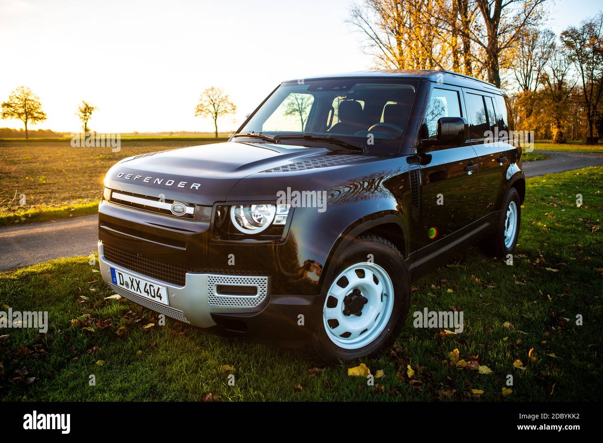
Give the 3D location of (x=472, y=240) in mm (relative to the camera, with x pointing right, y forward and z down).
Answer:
(1901, 4574, 209)

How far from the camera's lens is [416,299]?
13.9 feet

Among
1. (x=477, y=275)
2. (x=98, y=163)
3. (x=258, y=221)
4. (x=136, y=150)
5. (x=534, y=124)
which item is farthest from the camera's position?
(x=534, y=124)

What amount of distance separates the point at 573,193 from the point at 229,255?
11.6m

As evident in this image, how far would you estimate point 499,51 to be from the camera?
17016 mm

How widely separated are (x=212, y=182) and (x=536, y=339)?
2.99m

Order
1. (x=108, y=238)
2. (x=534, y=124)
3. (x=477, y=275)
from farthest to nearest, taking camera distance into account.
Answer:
(x=534, y=124)
(x=477, y=275)
(x=108, y=238)

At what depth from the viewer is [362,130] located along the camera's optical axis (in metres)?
3.60

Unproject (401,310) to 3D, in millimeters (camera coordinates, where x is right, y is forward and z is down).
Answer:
(773, 3180, 687)

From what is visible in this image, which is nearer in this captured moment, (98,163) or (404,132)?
(404,132)

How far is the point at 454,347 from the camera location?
336 centimetres

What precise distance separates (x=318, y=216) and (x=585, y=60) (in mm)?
54852

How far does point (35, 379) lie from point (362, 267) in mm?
2437

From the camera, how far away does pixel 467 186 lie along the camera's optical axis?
13.9 ft

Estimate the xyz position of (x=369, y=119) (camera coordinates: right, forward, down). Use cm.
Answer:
(61, 368, -92)

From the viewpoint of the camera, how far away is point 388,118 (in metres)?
3.60

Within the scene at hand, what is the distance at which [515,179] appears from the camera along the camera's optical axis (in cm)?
552

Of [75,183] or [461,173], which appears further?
[75,183]

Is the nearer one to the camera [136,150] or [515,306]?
[515,306]

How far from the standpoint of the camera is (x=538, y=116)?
47.7 m

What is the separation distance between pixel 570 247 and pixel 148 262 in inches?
236

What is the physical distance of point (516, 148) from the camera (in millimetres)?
5734

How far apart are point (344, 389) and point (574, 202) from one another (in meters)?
9.48
